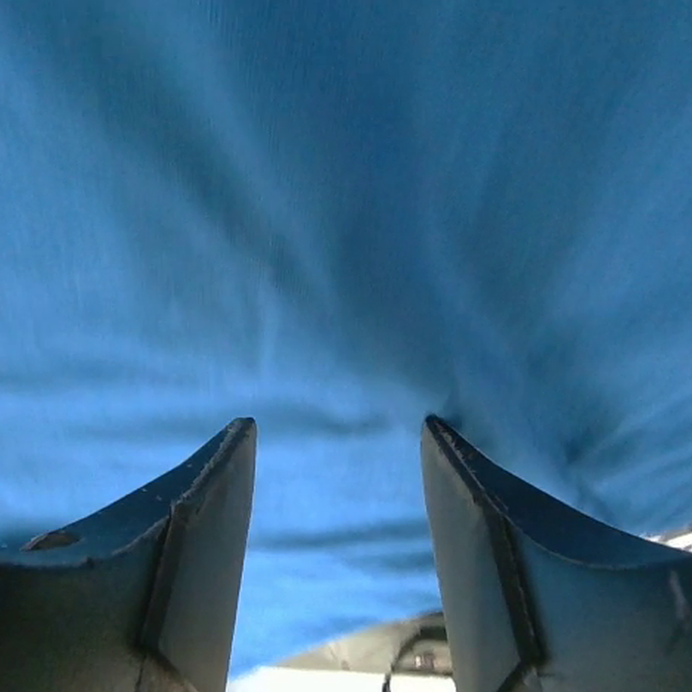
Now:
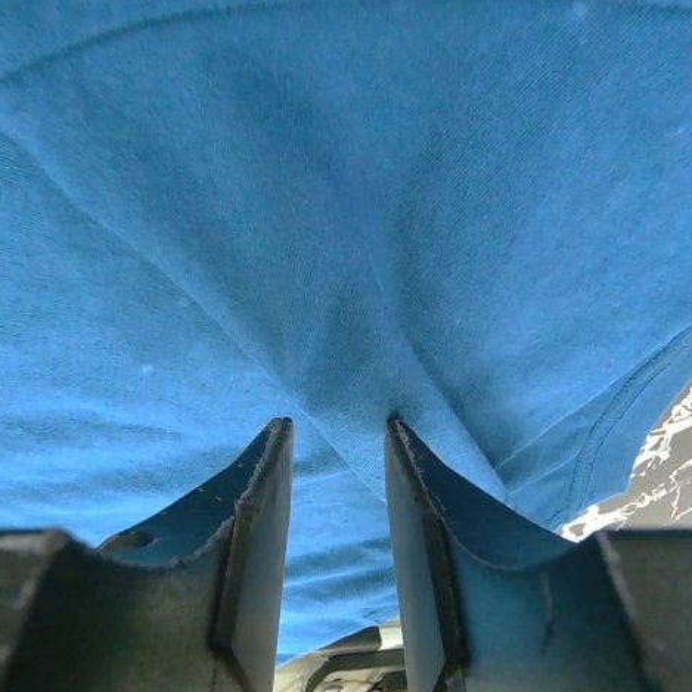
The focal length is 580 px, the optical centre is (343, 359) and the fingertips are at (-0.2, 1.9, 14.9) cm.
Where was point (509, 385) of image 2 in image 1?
[603, 350]
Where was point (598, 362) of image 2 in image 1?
out of view
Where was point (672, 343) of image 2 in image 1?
out of view
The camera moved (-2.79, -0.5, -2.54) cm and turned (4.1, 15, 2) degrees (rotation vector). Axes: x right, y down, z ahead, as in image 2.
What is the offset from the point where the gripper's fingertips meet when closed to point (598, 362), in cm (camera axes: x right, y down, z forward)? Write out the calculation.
Same point in image 1: out of view, so can't triangulate
Depth ≈ 17.8 cm
Right of the camera = (x − centre x) × depth ÷ focal length = (598 − 343) × 17.8 ÷ 580 = 7.8 cm
Down from the camera = (y − centre y) × depth ÷ focal length = (362 − 359) × 17.8 ÷ 580 = 0.1 cm
From the fingertips = (right, down, depth) − fingertips = (7.8, 0.1, 17.8) − (-0.2, 1.9, 14.9) = (8.0, -1.8, 2.9) cm
Is that point where the fingertips would close? no
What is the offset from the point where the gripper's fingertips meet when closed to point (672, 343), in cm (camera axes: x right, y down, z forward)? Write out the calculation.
Same point in image 1: out of view, so can't triangulate
Depth ≈ 18.4 cm
Right of the camera = (x − centre x) × depth ÷ focal length = (672 − 343) × 18.4 ÷ 580 = 10.4 cm
Down from the camera = (y − centre y) × depth ÷ focal length = (343 − 359) × 18.4 ÷ 580 = -0.5 cm
From the fingertips = (right, down, depth) − fingertips = (10.4, -0.5, 18.4) − (-0.2, 1.9, 14.9) = (10.6, -2.4, 3.5) cm
Is that point where the fingertips would close? no
